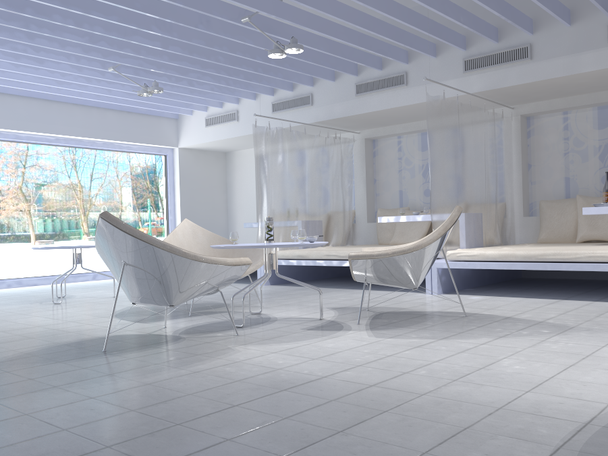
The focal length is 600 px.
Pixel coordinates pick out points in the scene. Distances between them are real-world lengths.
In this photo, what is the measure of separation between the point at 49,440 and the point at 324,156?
248 inches

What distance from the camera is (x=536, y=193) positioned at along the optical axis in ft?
23.0

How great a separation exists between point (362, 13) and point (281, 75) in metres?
1.91

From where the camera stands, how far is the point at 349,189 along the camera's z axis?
8.23m

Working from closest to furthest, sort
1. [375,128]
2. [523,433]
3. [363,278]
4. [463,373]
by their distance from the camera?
[523,433] → [463,373] → [363,278] → [375,128]

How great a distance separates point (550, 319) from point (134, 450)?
2959mm

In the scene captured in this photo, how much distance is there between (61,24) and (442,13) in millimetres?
3276

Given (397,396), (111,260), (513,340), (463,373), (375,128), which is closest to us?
(397,396)

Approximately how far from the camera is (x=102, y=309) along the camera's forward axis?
16.8 feet

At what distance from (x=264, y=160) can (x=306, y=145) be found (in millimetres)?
829

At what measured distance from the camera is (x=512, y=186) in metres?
6.89

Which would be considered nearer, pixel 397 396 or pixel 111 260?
pixel 397 396

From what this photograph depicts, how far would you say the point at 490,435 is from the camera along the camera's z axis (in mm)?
1746

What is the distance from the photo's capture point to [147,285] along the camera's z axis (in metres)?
3.37

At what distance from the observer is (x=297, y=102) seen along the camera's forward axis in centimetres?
781

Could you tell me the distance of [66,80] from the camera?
701 cm

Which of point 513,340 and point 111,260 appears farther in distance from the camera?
point 111,260

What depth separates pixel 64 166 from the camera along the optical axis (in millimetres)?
9955

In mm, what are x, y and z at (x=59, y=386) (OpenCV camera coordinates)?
(-1022, 660, 2499)

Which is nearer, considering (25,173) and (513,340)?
(513,340)

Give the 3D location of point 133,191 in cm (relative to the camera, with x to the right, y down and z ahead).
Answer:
(-311, -66, 1092)

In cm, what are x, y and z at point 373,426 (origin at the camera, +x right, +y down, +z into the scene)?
(22, 62, 186)

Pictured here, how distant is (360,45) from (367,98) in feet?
3.67
